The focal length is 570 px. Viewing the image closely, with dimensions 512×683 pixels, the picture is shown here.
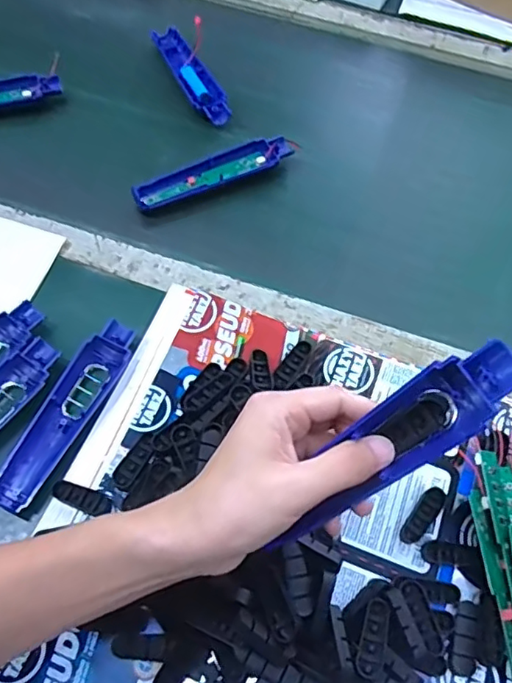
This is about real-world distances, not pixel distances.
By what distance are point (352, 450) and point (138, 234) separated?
1.233ft

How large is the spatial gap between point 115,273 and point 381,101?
0.38m

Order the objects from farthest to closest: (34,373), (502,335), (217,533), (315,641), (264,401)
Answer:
(502,335) → (34,373) → (315,641) → (264,401) → (217,533)

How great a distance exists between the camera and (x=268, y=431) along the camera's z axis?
300mm

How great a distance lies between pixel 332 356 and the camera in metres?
0.49

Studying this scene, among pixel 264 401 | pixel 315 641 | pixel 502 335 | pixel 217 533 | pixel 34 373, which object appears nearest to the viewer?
pixel 217 533

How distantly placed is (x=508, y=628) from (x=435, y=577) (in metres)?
0.06

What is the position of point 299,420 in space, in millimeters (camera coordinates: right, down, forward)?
(24, 43, 310)

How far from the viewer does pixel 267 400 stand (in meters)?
0.31

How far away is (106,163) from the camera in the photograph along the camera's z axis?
73.5cm

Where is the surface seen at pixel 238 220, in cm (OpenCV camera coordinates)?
(-1.8, -12.4, 59.2)

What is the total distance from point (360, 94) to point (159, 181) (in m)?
0.28

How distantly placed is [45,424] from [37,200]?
39.4cm

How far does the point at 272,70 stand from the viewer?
714mm

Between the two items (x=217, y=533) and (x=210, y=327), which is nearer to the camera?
(x=217, y=533)

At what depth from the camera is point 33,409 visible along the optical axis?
455mm

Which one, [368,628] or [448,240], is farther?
[448,240]

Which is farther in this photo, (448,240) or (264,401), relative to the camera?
(448,240)

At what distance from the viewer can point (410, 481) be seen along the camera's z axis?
0.44 meters

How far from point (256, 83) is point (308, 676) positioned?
2.039ft

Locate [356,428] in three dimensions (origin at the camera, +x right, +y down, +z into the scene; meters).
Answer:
(0.054, 0.047, 0.303)

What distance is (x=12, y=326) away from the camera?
0.49 m

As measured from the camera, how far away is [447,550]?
0.42 m
